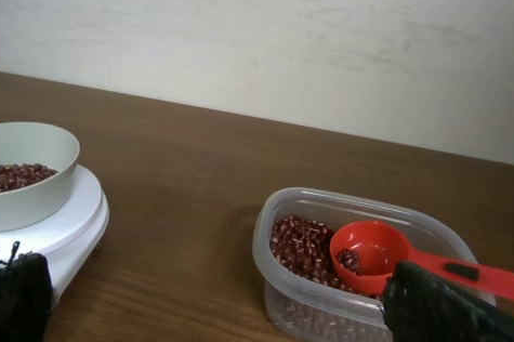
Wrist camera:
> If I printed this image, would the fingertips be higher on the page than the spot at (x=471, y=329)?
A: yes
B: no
A
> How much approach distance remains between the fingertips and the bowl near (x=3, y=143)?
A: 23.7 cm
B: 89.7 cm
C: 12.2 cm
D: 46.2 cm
A
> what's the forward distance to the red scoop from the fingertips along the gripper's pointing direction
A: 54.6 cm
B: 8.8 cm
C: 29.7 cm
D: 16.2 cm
D
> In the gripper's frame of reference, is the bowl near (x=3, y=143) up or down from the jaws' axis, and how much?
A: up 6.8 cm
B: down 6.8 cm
B
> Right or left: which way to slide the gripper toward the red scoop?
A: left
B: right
B
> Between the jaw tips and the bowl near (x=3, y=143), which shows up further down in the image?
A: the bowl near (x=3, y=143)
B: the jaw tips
B
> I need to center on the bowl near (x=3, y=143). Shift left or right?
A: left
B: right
A
